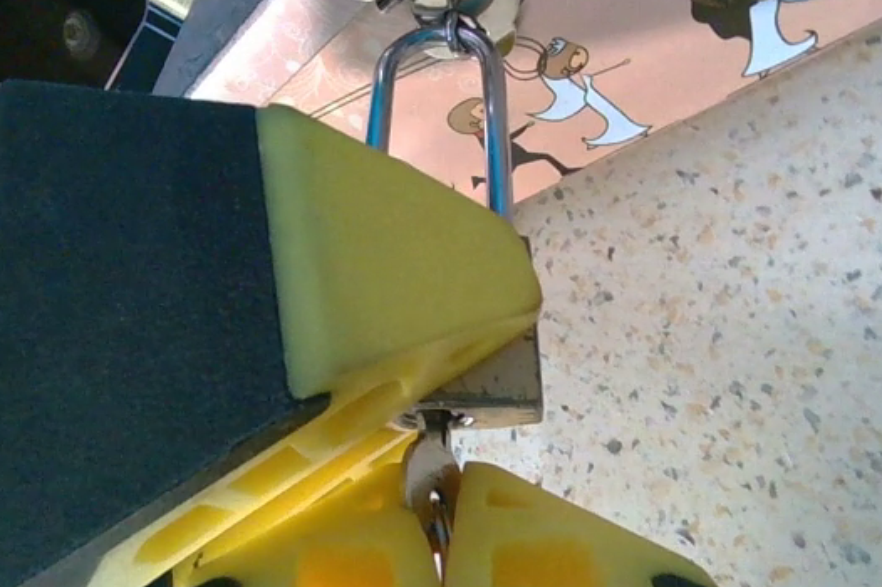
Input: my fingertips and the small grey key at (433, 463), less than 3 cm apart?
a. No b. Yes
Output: b. Yes
